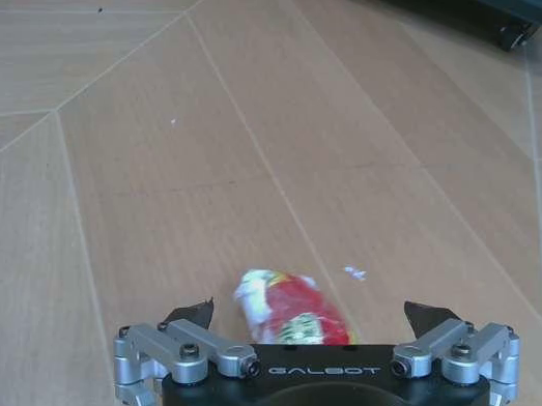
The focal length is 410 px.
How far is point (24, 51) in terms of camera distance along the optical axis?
1.145ft

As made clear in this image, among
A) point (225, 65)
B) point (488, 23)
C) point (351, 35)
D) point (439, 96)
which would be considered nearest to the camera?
point (225, 65)

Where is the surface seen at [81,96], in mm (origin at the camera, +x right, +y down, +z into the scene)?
(-149, -84, 328)

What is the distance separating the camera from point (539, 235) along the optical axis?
333 millimetres

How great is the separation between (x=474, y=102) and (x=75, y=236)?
16.55 inches

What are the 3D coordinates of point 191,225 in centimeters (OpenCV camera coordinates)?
(-5.3, 1.5, 27.3)

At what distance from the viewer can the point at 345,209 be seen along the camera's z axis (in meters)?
0.31

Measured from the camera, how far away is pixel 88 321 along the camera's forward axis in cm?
22.2

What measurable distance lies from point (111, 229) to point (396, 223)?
0.20 m

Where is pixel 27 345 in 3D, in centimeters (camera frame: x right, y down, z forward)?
(-12.5, 7.3, 21.0)

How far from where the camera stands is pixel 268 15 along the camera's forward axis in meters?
0.47

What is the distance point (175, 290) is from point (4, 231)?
0.351 feet

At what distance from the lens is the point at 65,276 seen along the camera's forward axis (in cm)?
23.5

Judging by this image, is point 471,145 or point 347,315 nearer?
point 347,315

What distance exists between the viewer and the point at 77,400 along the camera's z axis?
19.8 centimetres

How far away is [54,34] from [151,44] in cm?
8.2

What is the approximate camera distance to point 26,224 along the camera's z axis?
0.25 m

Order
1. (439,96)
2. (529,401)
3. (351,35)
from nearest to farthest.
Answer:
(529,401), (439,96), (351,35)

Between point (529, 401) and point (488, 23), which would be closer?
point (529, 401)

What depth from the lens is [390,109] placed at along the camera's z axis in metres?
0.40

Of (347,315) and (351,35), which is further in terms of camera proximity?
(351,35)

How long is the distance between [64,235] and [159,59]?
0.20m

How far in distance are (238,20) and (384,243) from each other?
0.991 feet
